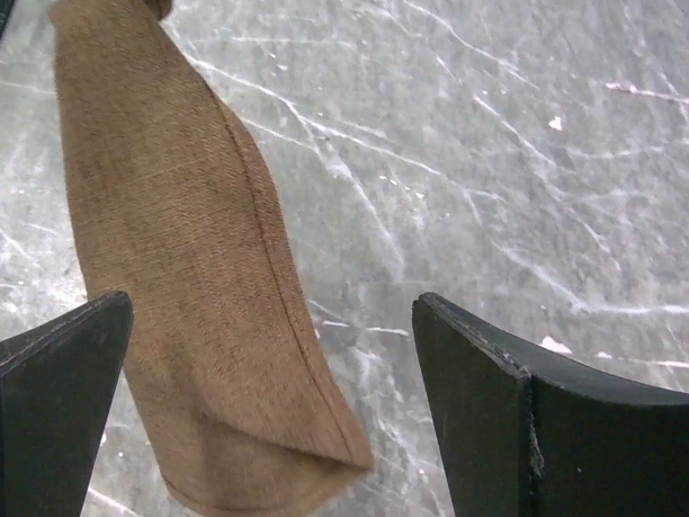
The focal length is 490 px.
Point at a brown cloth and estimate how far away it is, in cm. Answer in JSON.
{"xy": [256, 416], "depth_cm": 18.9}
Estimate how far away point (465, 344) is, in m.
0.105
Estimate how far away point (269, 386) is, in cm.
19.0
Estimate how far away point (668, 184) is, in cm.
38.0
